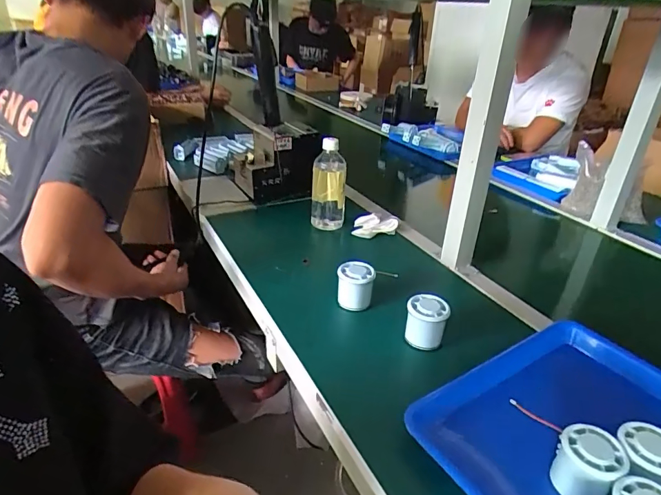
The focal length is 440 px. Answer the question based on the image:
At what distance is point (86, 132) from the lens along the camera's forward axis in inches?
24.35

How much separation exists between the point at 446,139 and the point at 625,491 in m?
1.14

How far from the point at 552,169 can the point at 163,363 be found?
111.5 centimetres

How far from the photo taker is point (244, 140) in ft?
4.30

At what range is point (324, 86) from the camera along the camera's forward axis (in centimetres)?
235.9

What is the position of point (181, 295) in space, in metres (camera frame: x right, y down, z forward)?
(-0.482, 0.155, 1.428)

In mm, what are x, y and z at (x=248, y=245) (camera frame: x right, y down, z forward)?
(-160, -3, 855)

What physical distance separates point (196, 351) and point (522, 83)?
1.42 metres

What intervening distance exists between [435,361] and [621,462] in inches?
8.99

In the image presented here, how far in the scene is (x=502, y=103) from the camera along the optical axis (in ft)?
2.49

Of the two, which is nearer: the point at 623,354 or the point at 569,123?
the point at 623,354

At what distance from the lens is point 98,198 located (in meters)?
0.62

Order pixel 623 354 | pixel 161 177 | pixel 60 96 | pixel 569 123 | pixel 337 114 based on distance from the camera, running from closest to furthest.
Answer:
pixel 623 354, pixel 60 96, pixel 161 177, pixel 569 123, pixel 337 114

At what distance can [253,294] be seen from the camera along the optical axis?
73.4cm

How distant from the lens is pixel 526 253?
1.23 meters

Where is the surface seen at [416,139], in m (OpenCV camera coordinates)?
(0.269, -0.338, 1.377)

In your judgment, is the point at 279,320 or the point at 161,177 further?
the point at 161,177

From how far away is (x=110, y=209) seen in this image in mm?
655

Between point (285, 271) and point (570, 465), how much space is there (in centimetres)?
50.2

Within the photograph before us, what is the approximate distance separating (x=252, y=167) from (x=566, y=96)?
1.11 metres

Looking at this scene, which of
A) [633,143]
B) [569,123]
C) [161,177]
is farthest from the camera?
[569,123]

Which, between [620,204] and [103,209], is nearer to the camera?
[103,209]

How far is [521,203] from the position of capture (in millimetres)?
1132
